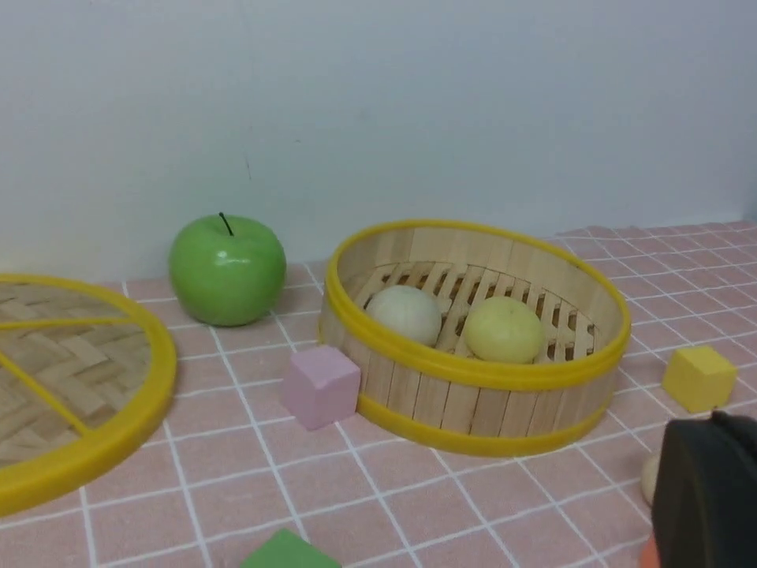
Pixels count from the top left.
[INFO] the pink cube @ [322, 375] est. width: 0.052 metres
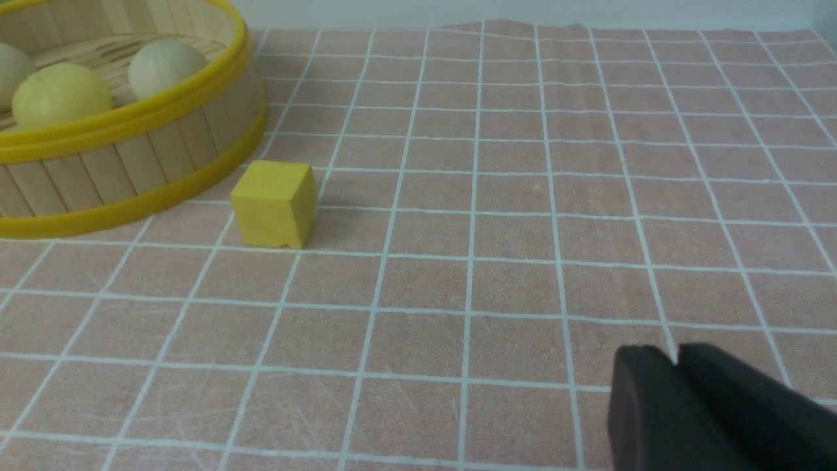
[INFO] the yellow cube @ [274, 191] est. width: 0.047 metres
